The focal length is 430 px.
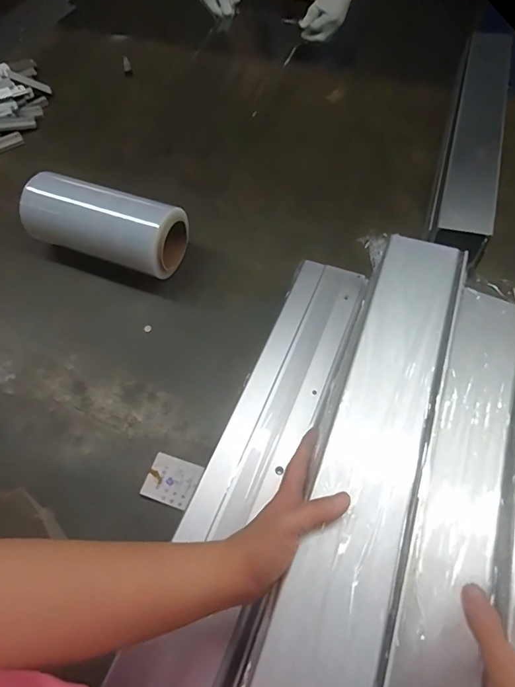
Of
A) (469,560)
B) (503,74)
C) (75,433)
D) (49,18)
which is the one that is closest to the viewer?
(469,560)

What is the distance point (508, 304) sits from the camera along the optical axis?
1.790 ft

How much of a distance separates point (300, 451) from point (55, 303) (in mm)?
499

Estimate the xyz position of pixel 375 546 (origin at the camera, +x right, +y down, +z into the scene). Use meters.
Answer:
(0.087, 0.149, 0.327)

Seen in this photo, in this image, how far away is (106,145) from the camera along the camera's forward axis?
39.33 inches

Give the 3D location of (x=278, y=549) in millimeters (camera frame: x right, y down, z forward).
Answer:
(15, 149, 322)

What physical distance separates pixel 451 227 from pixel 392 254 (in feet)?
0.68

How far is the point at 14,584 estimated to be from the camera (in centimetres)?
27.5

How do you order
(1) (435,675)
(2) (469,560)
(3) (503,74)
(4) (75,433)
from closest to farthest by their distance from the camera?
(1) (435,675), (2) (469,560), (4) (75,433), (3) (503,74)

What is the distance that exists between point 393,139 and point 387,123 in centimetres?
5.1

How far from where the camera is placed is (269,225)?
774 millimetres

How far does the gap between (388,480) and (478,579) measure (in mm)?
138

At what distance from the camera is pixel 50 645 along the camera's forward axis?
277 millimetres

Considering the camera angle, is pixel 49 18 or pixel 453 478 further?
pixel 49 18

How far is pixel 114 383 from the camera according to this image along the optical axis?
2.041 feet

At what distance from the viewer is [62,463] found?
22.21 inches

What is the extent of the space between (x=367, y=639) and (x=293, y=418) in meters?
0.22

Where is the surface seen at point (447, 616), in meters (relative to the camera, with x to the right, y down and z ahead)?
(0.159, 0.228, 0.376)

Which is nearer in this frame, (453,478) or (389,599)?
(389,599)

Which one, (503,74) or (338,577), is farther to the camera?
(503,74)

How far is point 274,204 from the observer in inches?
30.93

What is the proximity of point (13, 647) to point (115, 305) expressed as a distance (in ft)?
1.64

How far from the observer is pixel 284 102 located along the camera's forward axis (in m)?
0.87
